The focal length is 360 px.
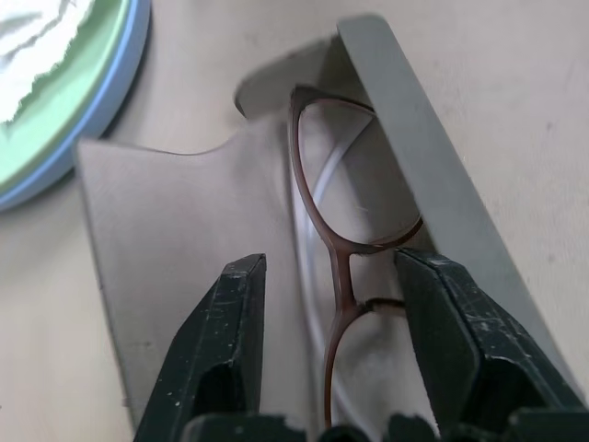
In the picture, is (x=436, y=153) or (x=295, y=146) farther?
(x=295, y=146)

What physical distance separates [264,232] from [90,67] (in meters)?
0.12

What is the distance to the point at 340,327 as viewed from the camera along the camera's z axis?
118 mm

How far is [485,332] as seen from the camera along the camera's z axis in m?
0.07

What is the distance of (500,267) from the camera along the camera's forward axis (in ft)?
0.30

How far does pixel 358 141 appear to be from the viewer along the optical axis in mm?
138

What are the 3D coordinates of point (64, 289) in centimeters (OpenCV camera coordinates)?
(-10.5, 3.1, 16.5)

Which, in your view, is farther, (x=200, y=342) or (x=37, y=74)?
(x=37, y=74)

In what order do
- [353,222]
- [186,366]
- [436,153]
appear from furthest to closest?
[353,222], [436,153], [186,366]

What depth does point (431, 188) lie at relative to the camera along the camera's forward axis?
9.8 centimetres

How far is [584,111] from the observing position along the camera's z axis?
118mm

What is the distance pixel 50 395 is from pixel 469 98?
21.2 cm

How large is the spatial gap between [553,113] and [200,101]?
136 mm

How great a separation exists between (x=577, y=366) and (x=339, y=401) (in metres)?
0.07

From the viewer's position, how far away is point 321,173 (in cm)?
13.8

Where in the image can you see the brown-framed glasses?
(342, 247)

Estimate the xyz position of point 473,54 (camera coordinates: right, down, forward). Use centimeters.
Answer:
(6.6, -6.2, 13.2)

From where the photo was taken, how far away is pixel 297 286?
0.439 feet
